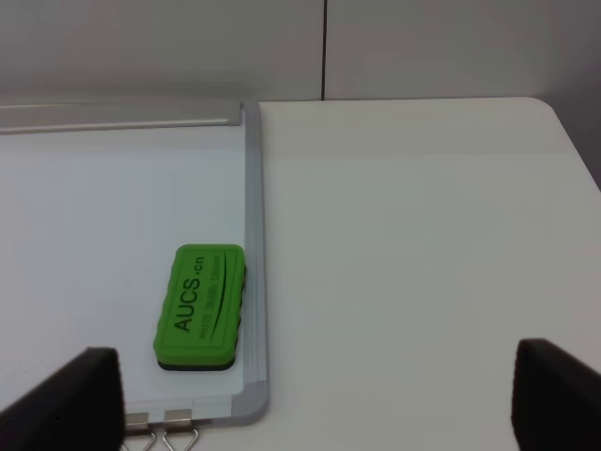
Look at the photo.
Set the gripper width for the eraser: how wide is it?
Probably around 0.060 m.
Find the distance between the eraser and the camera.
Roughly 0.443 m.
